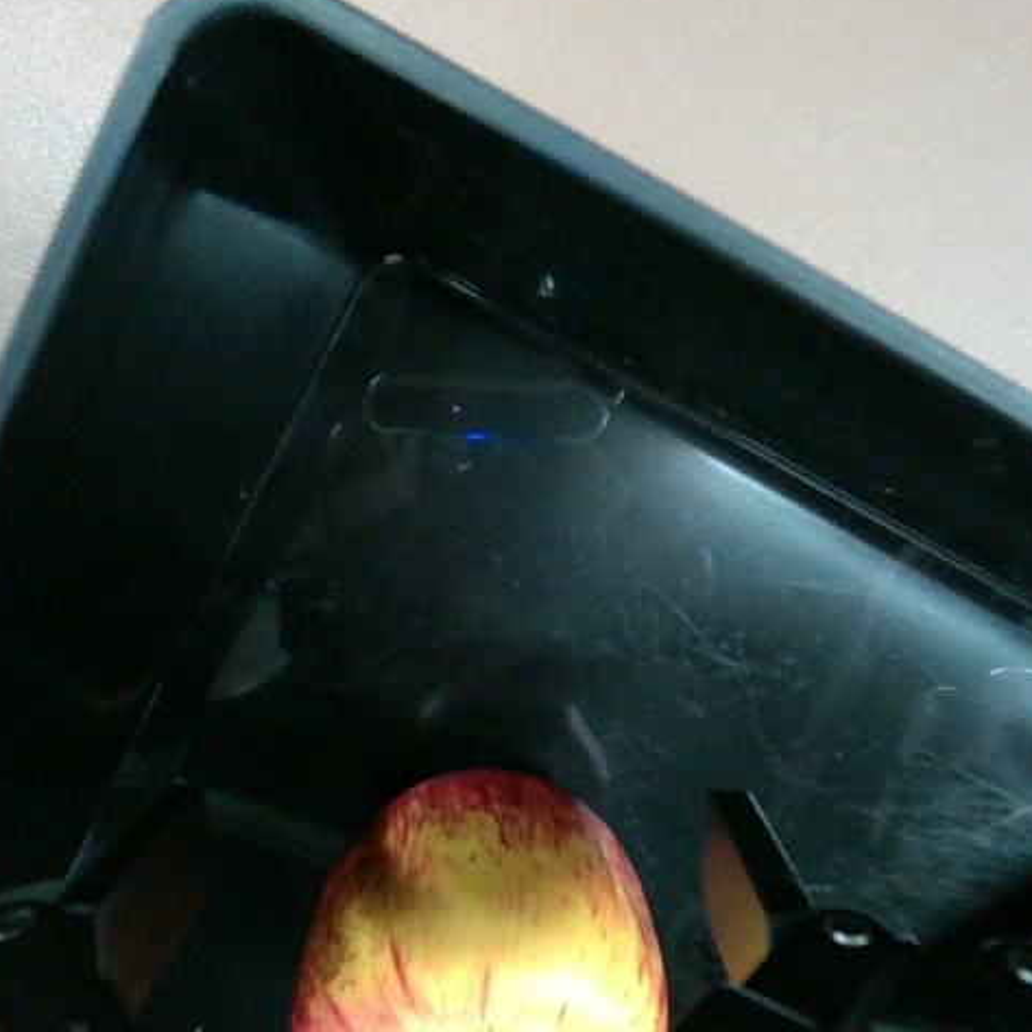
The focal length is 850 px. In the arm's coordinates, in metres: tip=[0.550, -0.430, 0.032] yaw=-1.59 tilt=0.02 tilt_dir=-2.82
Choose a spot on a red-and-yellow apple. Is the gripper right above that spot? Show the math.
Red-and-yellow apple: pixel (481, 913)
Going straight down, the gripper lands at: (455, 837)
Error right in the image ~ 0.006 m
Error up in the image ~ 0.004 m
Image right, in the arm's axes = (cos(yaw), sin(yaw)) = (cos(-1.59), sin(-1.59)) = (-0.019, -1.000)
Image up, in the arm's axes = (-sin(yaw), cos(yaw)) = (1.000, -0.019)
Move = error right * image right + error up * image up = 0.006 * (-0.019, -1.000) + 0.004 * (1.000, -0.019) = (0.004, -0.006) m
Goal = tip + move = (0.550, -0.430) + (0.004, -0.006) = (0.554, -0.436) m
Distance to move = sqrt(0.004**2 + (-0.006)**2) = 0.007 m
Lined up (within 0.02 m)? 0.007 < 0.02, so yes
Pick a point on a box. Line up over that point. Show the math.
Box: pixel (66, 444)
Going straight down, the gripper lands at: (455, 837)
Error right in the image ~ -0.042 m
Error up in the image ~ 0.078 m
Image right, in the arm's axes = (cos(yaw), sin(yaw)) = (cos(-1.59), sin(-1.59)) = (-0.019, -1.000)
Image up, in the arm's axes = (-sin(yaw), cos(yaw)) = (1.000, -0.019)
Move = error right * image right + error up * image up = -0.042 * (-0.019, -1.000) + 0.078 * (1.000, -0.019) = (0.079, 0.041) m
Goal = tip + move = (0.550, -0.430) + (0.079, 0.041) = (0.629, -0.389) m
Distance to move = sqrt(0.079**2 + 0.041**2) = 0.089 m
Lined up to begin with (within 0.02 m)? 0.089 >= 0.02, so no
